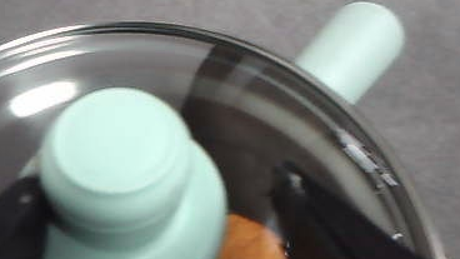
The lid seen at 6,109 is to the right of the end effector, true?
No

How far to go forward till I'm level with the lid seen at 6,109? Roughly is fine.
5cm

